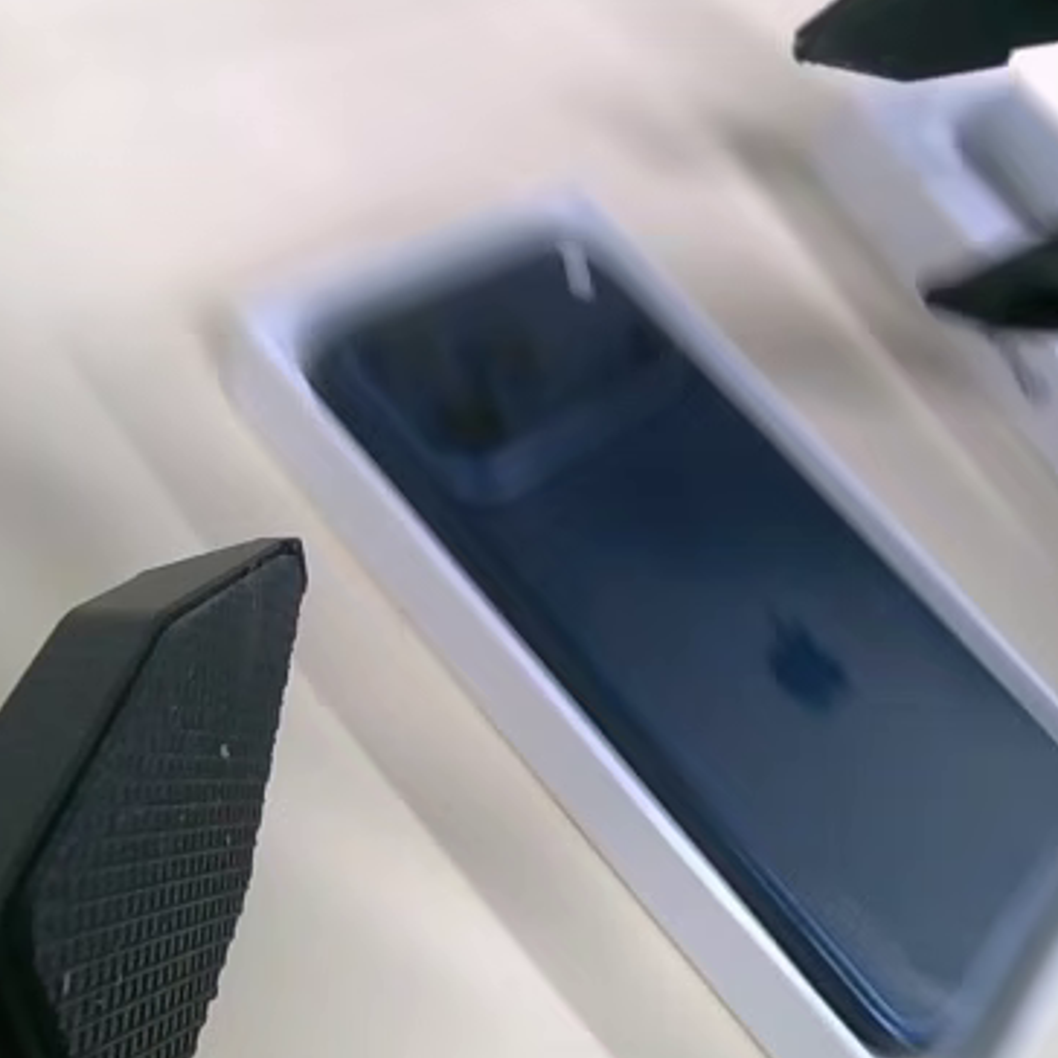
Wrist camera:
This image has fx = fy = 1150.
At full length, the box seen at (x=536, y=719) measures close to 17.6 centimeters.
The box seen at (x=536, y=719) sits 18.5 centimeters from the camera.
